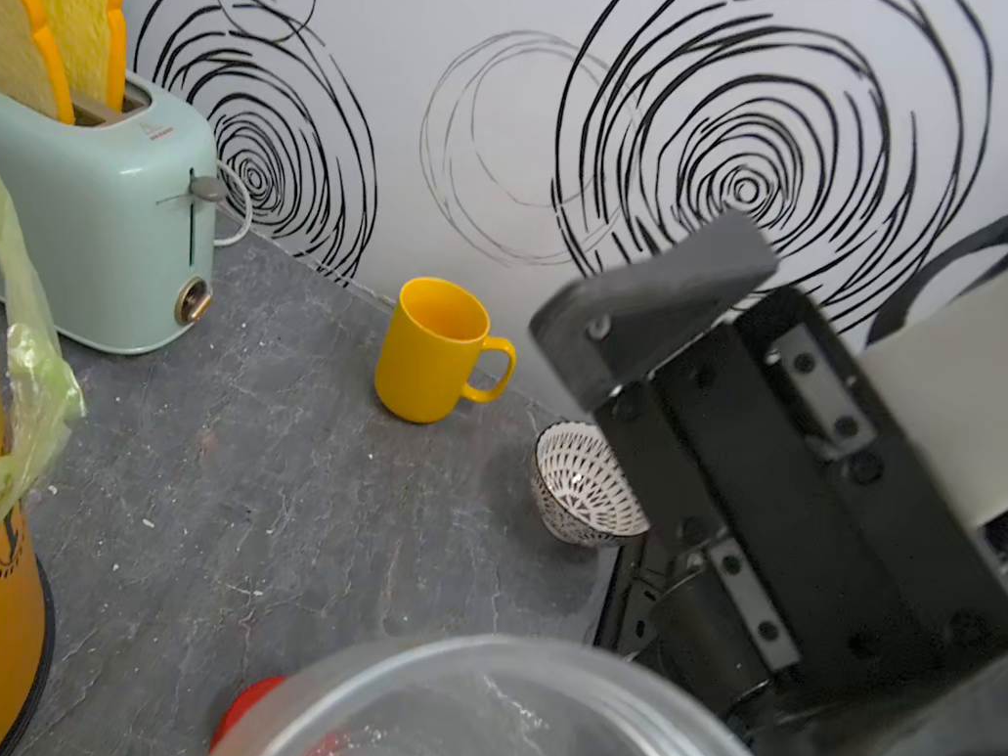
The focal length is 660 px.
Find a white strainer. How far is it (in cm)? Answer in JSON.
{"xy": [569, 458], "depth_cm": 56.6}
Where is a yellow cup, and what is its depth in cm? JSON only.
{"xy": [439, 339], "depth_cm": 52.4}
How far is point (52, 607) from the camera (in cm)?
39.9
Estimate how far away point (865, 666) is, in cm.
17.1
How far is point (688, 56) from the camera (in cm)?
51.8
